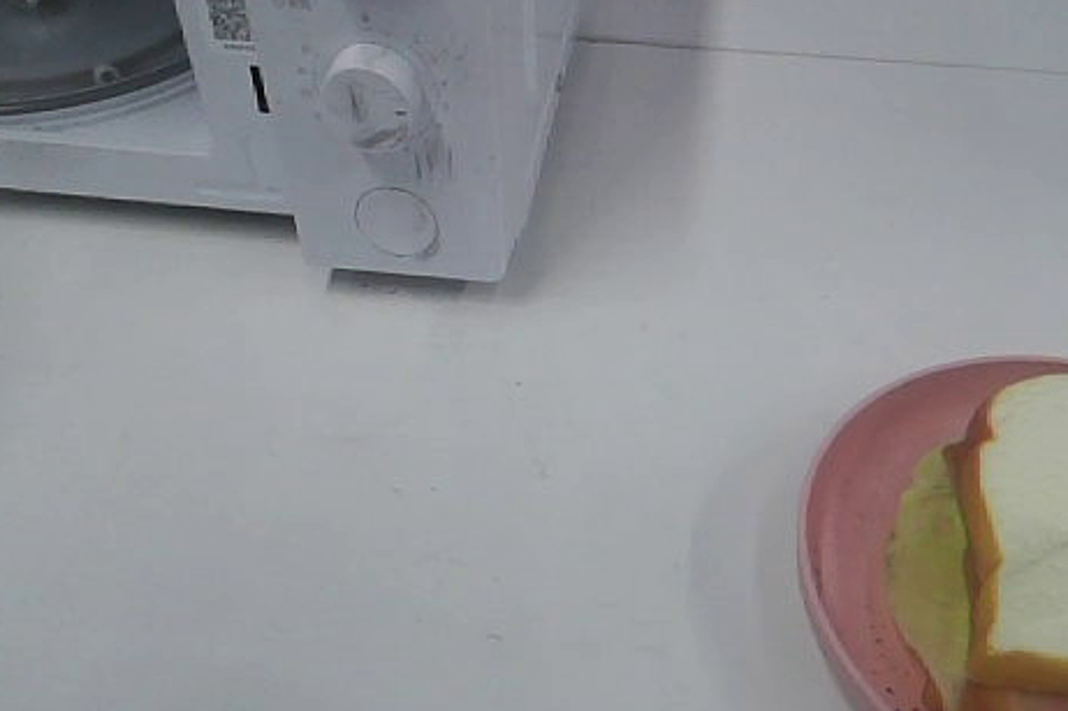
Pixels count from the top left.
**If I poke the pink plate @ column 862, row 468 on its right side, will it slide toward the centre of the photo?**
Yes

**If the camera pans steadily, which direction, right or left, makes the pink plate @ column 862, row 468 drop out of view soonest?**
Left

